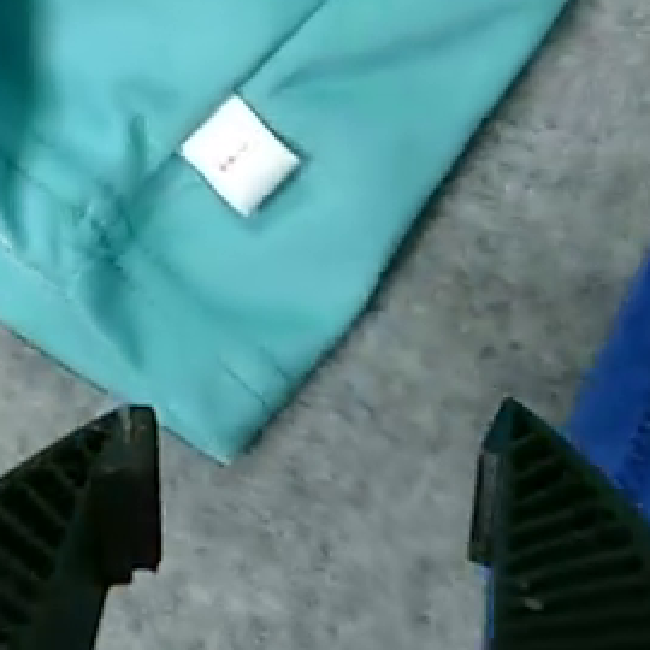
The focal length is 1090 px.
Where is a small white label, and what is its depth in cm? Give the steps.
Pixel: (237, 152)
Edge pixels: (205, 122), (273, 190)
Span in the image = sqrt((273 - 205)^2 + (190 - 122)^2) = 96 px
Physical span: about 1.8 cm
Distance from the camera = focal length * physical span / span in the image = 1090 * 1.8 / 96 = 20.4 cm
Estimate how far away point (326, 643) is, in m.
0.199
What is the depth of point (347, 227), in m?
0.196
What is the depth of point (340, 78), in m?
0.197
